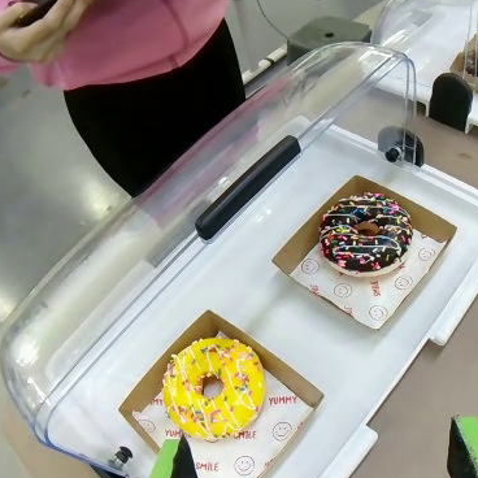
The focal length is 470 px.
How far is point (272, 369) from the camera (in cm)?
42.5
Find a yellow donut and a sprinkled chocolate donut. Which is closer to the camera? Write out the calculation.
Yellow donut: at (217, 417), depth ≈ 38.8 cm
Sprinkled chocolate donut: at (366, 229), depth ≈ 45.6 cm
Comparison: 38.8 < 45.6
Closer: yellow donut
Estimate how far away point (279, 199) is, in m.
0.530
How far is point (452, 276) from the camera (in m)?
0.452
